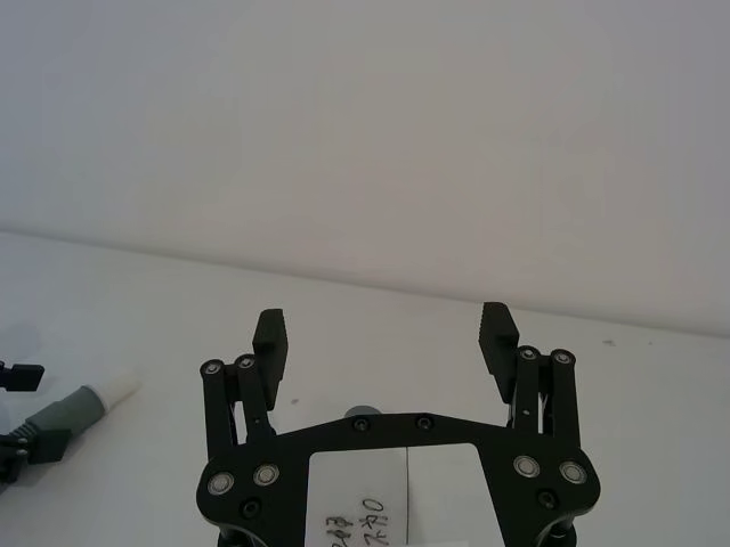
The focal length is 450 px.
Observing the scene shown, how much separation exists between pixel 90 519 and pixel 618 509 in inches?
12.93

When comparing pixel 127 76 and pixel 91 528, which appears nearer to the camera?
pixel 91 528

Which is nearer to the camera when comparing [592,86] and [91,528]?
[91,528]

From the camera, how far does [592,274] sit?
1.468 feet

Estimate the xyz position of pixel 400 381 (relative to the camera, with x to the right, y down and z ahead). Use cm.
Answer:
(2.8, 9.1, 37.7)

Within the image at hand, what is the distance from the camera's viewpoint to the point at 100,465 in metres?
0.29

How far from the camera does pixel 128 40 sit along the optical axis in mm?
422

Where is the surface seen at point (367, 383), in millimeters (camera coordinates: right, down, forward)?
(1, 91, 373)

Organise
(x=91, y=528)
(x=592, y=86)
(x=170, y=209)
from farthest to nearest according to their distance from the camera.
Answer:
(x=170, y=209), (x=592, y=86), (x=91, y=528)

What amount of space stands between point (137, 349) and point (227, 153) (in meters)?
0.21

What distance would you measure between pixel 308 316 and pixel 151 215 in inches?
9.43

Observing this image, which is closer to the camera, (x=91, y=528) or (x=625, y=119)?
(x=91, y=528)

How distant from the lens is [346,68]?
0.40m

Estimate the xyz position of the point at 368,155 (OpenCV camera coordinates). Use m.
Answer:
(0.002, -0.114, 0.434)

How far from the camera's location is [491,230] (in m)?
0.45

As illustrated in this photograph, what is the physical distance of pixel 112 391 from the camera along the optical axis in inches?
12.84

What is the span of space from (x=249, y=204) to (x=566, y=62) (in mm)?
334

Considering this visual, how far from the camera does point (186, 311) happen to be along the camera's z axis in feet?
1.42

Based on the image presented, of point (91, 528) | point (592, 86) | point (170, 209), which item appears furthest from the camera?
point (170, 209)

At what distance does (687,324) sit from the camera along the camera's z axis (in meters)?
0.45

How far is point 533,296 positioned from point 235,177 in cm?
34.1

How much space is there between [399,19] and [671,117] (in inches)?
9.45

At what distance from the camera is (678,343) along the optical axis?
440 mm
